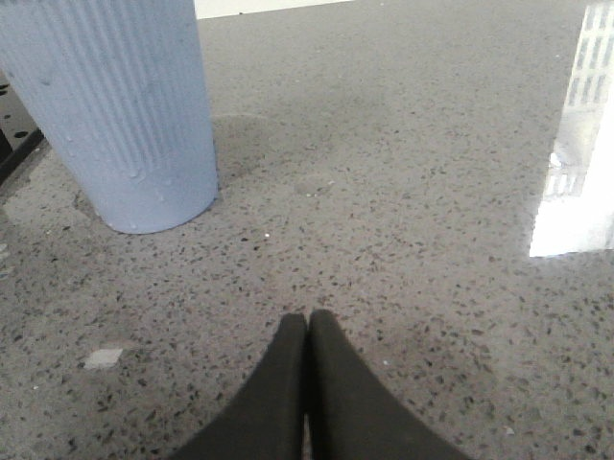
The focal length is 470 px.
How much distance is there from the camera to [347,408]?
73mm

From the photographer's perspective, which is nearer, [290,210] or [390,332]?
[390,332]

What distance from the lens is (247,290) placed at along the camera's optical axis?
0.177 m

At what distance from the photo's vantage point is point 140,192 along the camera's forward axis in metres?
0.195

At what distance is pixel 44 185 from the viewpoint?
25.8 centimetres

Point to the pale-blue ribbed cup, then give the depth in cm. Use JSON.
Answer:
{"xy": [115, 105], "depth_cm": 16.6}

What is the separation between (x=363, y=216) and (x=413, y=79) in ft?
0.513

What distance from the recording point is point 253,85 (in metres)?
0.345

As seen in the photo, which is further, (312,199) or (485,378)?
(312,199)

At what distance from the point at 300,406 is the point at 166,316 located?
10.7cm

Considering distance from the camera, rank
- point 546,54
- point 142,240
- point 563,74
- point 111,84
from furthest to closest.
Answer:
point 546,54, point 563,74, point 142,240, point 111,84

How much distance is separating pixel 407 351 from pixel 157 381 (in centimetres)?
7.9

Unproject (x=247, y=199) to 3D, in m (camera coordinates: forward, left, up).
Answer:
(0.226, 0.030, 0.010)

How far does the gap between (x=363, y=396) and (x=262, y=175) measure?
0.177 metres

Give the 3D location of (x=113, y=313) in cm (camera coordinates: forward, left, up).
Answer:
(17.5, 7.3, -3.5)

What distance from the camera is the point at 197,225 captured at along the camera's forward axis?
213 mm

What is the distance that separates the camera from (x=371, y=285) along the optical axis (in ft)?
0.568

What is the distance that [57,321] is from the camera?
0.574 ft
